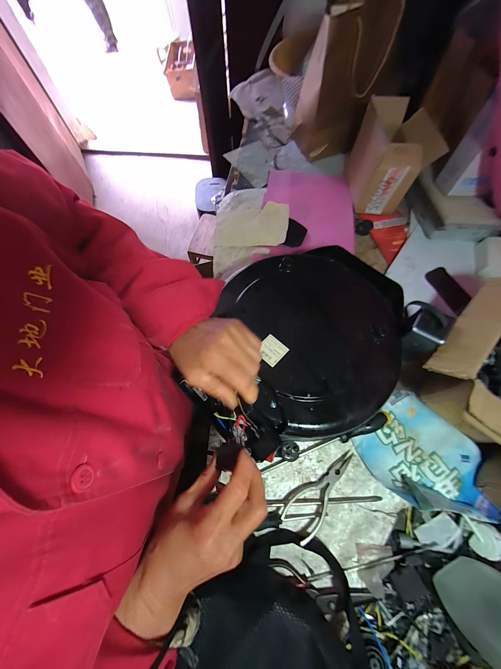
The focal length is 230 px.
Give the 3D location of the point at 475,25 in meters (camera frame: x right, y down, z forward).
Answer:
(0.438, -0.602, 0.457)

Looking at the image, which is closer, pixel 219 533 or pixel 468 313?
pixel 219 533

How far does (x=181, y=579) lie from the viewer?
206mm

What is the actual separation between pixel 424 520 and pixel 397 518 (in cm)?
4.9

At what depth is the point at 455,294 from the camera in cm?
50.6

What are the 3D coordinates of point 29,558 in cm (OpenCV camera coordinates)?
(-12.4, 12.6, 13.2)

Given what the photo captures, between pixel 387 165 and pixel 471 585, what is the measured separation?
0.718 m

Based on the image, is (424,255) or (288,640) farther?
(424,255)

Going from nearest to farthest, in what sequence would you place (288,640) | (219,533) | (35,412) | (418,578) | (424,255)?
1. (35,412)
2. (219,533)
3. (288,640)
4. (418,578)
5. (424,255)

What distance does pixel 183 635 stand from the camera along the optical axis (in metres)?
0.216

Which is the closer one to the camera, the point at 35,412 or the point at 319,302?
the point at 35,412

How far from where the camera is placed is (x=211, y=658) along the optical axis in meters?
0.265

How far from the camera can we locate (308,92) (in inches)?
26.17

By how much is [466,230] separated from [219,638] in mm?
826

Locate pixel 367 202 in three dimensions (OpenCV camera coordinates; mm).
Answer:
(293, -330, 585)

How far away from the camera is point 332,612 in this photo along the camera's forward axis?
314 mm

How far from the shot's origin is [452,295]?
0.506m

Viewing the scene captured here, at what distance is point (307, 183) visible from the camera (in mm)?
654

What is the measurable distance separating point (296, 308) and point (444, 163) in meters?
0.484

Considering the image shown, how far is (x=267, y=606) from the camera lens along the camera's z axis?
0.284 metres

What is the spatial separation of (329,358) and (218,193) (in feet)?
4.860

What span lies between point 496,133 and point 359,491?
66.7 centimetres

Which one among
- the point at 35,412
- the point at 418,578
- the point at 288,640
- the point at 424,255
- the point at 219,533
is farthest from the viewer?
the point at 424,255
